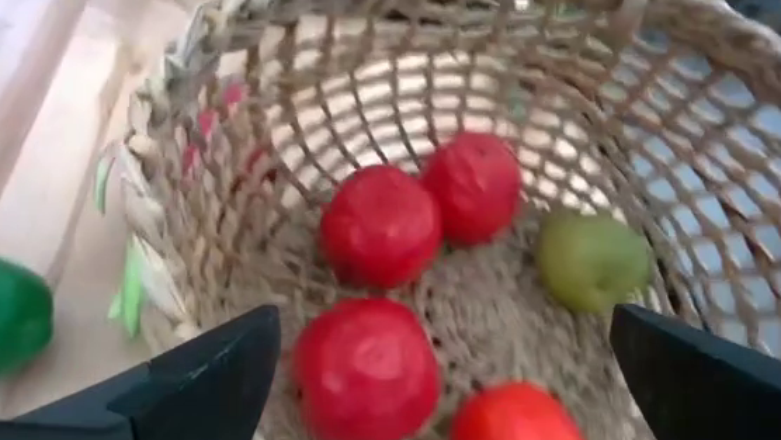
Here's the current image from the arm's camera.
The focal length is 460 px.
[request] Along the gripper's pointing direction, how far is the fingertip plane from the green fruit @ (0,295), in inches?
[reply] Around 3.8 inches
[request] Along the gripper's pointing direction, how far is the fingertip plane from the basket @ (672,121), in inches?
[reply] Around 7.1 inches
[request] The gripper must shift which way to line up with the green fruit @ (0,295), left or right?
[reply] Left
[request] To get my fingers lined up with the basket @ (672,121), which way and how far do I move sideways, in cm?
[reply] Right by 14.9 centimetres
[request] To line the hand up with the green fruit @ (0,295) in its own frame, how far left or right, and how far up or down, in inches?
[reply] Left by 8.0 inches and down by 1.7 inches
